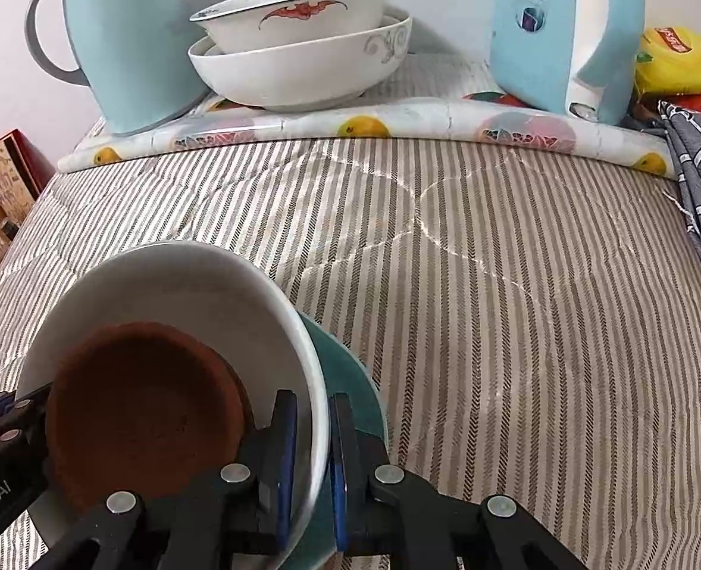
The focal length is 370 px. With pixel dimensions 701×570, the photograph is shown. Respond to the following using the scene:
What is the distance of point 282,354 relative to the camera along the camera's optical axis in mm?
115

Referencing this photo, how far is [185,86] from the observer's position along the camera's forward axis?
0.310m

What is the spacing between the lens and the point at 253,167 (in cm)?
25.8

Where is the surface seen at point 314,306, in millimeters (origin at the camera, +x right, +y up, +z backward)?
(-19, -11, -189)

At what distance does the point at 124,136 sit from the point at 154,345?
0.327m

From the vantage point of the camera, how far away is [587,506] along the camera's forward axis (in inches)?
4.74

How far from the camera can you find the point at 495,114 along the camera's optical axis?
231 mm

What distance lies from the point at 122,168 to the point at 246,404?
0.984 feet

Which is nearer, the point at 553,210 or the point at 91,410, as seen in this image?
the point at 91,410

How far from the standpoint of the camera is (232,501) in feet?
0.215

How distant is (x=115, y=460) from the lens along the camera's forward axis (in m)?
0.094

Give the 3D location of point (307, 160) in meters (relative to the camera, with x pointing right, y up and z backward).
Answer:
(-0.030, 0.091, -0.255)

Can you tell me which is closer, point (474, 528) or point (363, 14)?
point (474, 528)

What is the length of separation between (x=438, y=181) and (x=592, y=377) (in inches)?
5.99

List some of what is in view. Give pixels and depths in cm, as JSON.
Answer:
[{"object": "white bowl", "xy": [186, 290], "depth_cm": 12.7}, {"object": "brown dish", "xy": [144, 404], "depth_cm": 10.8}, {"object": "fruit-print mat", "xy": [424, 127], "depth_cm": 24.3}, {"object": "teal plate", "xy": [347, 380], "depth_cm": 12.9}, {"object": "striped bedcover", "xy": [513, 290], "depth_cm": 18.5}, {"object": "light blue thermos jug", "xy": [121, 34], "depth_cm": 23.0}]

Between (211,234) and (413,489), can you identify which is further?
(211,234)

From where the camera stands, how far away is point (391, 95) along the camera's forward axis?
0.299 m

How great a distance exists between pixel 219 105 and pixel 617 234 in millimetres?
365
